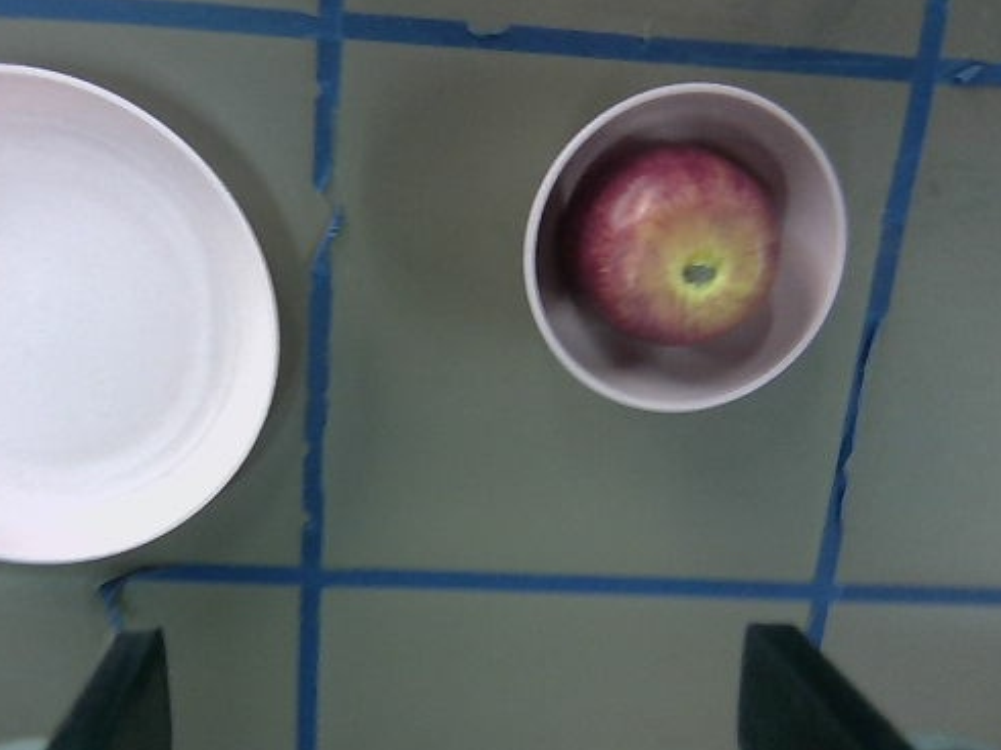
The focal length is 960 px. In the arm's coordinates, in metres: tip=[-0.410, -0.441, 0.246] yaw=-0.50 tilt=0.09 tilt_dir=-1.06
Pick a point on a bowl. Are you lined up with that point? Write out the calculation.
Bowl: pixel (726, 119)
Spot straight below the gripper: (375, 356)
Offset right in the image ≈ 0.133 m
Offset up in the image ≈ 0.093 m
Image right, in the arm's axes = (cos(yaw), sin(yaw)) = (cos(-0.50), sin(-0.50)) = (0.878, -0.479)
Image up, in the arm's axes = (-sin(yaw), cos(yaw)) = (0.479, 0.878)
Move = offset right * image right + offset up * image up = 0.133 * (0.878, -0.479) + 0.093 * (0.479, 0.878) = (0.161, 0.018) m
Goal = tip + move = (-0.410, -0.441) + (0.161, 0.018) = (-0.249, -0.423) m
Distance to move = sqrt(0.161^2 + 0.018^2) = 0.162 m
Lined up (within 0.02 m)? 0.162 >= 0.02, so no
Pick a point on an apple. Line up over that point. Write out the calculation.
Apple: pixel (673, 238)
Spot straight below the gripper: (375, 356)
Offset right in the image ≈ 0.102 m
Offset up in the image ≈ 0.053 m
Image right, in the arm's axes = (cos(yaw), sin(yaw)) = (cos(-0.50), sin(-0.50)) = (0.878, -0.479)
Image up, in the arm's axes = (-sin(yaw), cos(yaw)) = (0.479, 0.878)
Move = offset right * image right + offset up * image up = 0.102 * (0.878, -0.479) + 0.053 * (0.479, 0.878) = (0.115, -0.002) m
Goal = tip + move = (-0.410, -0.441) + (0.115, -0.002) = (-0.295, -0.443) m
Distance to move = sqrt(0.115^2 + (-0.002)^2) = 0.115 m
Already lined up (within 0.02 m)? 0.115 >= 0.02, so no
